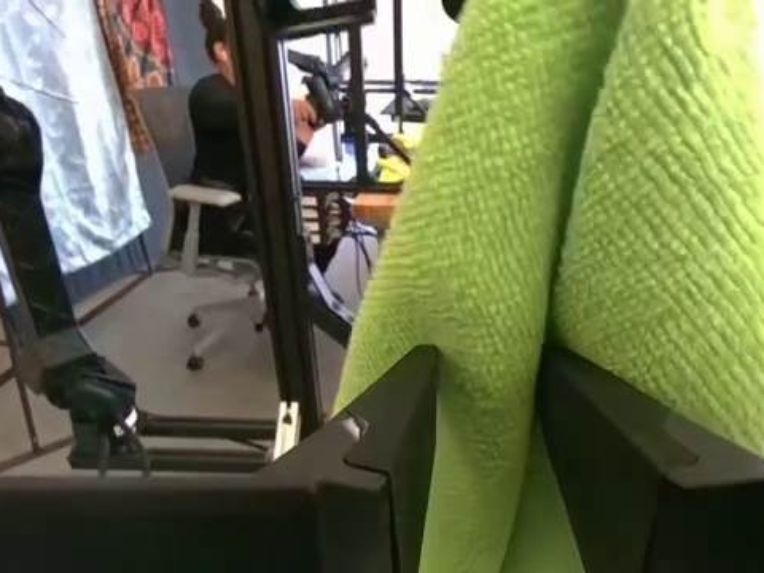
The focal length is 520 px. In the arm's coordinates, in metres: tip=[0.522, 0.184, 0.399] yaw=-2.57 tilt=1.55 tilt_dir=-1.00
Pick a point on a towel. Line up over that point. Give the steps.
Towel: at (492, 397)
Where the gripper would land: (501, 372)
Error right in the picture: about -0.003 m
Error up in the picture: about -0.010 m
Picture right, in the arm's axes = (cos(yaw), sin(yaw)) = (cos(-2.57), sin(-2.57)) = (-0.841, -0.541)
Picture up, in the arm's axes = (-sin(yaw), cos(yaw)) = (0.541, -0.841)
Move = error right * picture right + error up * picture up = -0.003 * (-0.841, -0.541) + (-0.010) * (0.541, -0.841) = (-0.003, 0.010) m
Goal = tip + move = (0.522, 0.184) + (-0.003, 0.010) = (0.519, 0.194) m
Distance to move = sqrt((-0.003)^2 + 0.010^2) = 0.010 m
Lined up before the move (within 0.02 m)? 0.010 < 0.02, so yes
